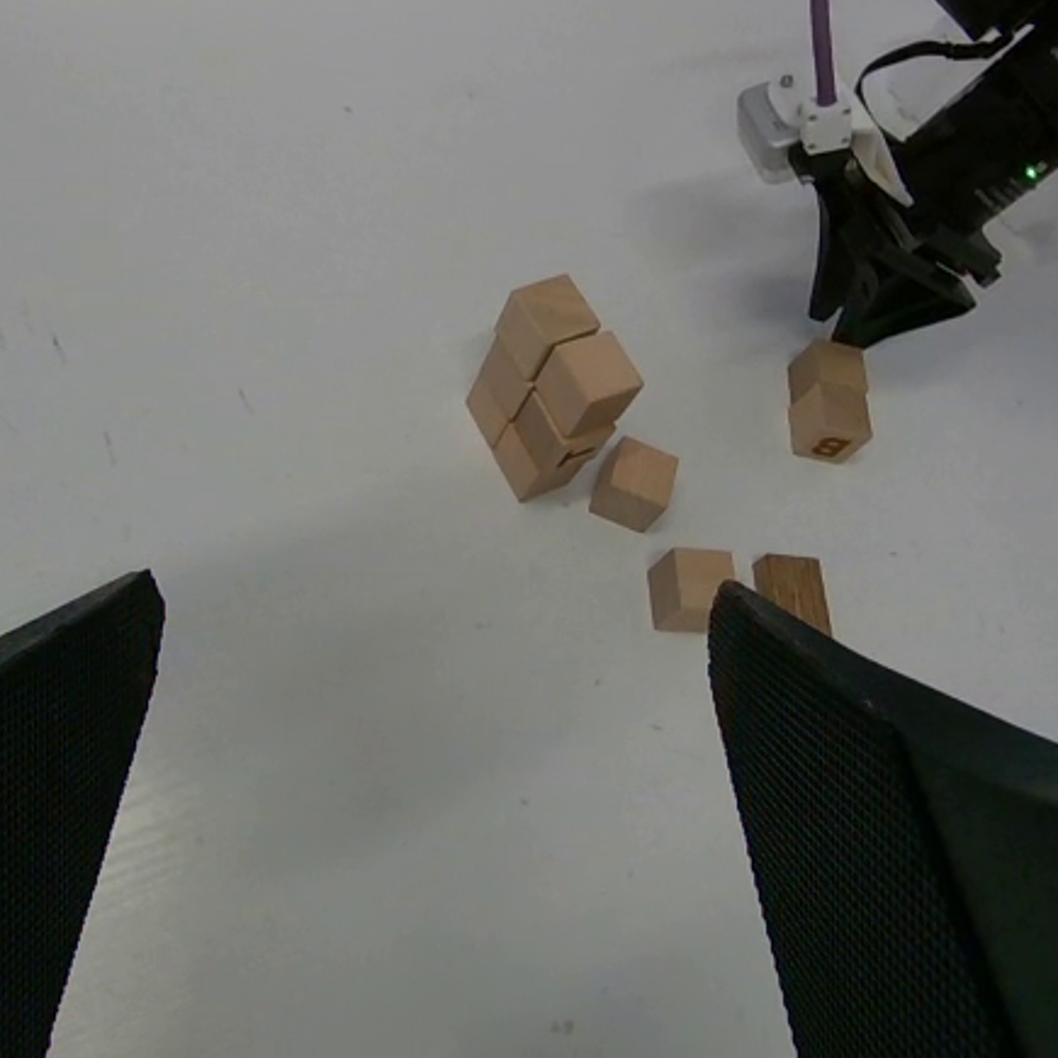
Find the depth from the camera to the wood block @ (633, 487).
44.7 centimetres

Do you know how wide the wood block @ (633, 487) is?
3.4 centimetres

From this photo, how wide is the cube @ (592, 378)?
3.9 centimetres

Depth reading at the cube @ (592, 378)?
39.5 centimetres

